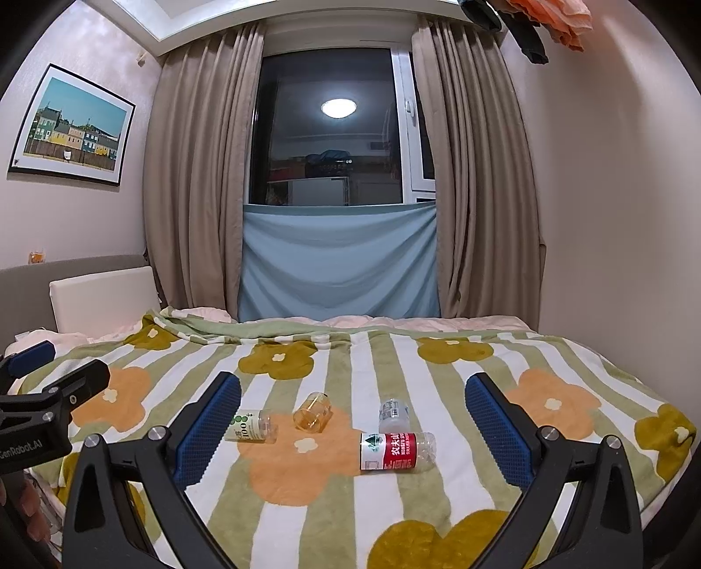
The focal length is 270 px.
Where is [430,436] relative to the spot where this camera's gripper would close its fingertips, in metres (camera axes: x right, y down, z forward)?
(0.129, 0.185, 0.252)

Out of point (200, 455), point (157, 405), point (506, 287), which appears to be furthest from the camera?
point (506, 287)

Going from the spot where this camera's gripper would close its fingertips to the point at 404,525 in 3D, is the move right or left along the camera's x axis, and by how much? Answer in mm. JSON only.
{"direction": "right", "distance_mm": 71}

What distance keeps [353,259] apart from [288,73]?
1295 millimetres

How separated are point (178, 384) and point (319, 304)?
885mm

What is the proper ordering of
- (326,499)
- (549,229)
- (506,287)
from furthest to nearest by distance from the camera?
(506,287) > (549,229) > (326,499)

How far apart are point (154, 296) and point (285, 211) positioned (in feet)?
2.69

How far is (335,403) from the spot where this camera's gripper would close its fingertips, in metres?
0.51

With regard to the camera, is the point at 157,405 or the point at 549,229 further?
the point at 549,229

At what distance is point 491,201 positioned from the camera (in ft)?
3.70

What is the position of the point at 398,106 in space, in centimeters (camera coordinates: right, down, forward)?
(27.4, -108.8, 121.6)

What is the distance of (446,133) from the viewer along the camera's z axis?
106.3 centimetres

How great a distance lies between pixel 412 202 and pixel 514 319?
788 mm

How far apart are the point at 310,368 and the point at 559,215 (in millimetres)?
1244

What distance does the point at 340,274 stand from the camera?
4.502ft

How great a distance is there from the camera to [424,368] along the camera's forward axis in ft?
2.28

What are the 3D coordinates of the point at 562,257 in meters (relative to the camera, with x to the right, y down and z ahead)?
(0.974, -0.193, 0.942)

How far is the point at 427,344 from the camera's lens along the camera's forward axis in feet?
2.69

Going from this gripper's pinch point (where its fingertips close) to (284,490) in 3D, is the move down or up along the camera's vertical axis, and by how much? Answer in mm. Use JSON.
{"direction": "down", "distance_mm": 262}

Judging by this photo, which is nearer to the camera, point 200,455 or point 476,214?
point 200,455

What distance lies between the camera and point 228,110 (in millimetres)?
1015

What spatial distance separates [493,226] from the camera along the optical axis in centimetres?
116.4

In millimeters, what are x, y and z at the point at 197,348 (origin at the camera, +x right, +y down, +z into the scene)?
(-538, 173, 831)

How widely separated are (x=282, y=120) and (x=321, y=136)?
0.28 metres

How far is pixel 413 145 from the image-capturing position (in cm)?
126.2

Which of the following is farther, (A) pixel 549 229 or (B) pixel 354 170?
(B) pixel 354 170

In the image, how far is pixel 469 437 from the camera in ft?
1.40
